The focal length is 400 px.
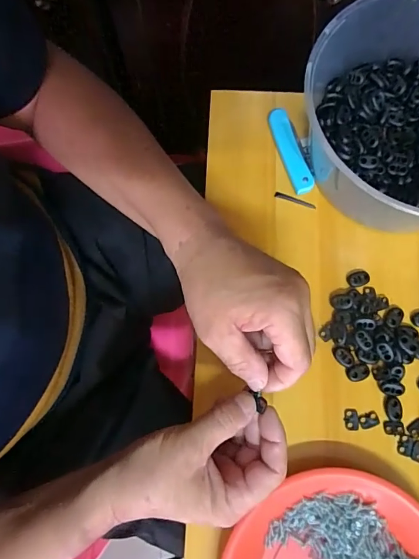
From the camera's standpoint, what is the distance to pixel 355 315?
0.387 metres

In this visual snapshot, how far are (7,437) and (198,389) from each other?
178mm

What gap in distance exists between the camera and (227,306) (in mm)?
269

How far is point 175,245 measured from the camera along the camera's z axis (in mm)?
291

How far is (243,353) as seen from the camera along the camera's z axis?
11.13 inches

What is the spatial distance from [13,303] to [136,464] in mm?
160

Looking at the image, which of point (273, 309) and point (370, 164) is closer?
point (273, 309)

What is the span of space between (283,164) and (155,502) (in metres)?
0.335

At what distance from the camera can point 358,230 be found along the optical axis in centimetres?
41.4

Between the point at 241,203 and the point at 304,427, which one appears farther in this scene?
the point at 241,203

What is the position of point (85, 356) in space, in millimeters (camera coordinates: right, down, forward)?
(-133, 83, 432)

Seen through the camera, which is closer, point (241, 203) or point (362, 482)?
point (362, 482)

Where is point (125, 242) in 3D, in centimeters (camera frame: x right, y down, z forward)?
(-9.8, -4.3, 46.8)

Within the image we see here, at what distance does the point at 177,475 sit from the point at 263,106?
0.377 m

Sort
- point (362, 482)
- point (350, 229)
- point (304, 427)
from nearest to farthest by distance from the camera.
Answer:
point (362, 482)
point (304, 427)
point (350, 229)

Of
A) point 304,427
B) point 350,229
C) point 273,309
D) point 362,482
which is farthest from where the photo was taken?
point 350,229

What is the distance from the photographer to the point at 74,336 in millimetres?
400

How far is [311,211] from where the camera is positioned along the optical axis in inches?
16.64

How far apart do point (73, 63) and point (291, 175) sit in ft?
0.755

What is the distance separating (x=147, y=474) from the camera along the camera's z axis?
10.66 inches

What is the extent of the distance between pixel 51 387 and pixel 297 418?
236 mm

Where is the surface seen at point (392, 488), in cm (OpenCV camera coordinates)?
(15.2, 17.5, 33.5)

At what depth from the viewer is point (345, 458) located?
0.367 metres
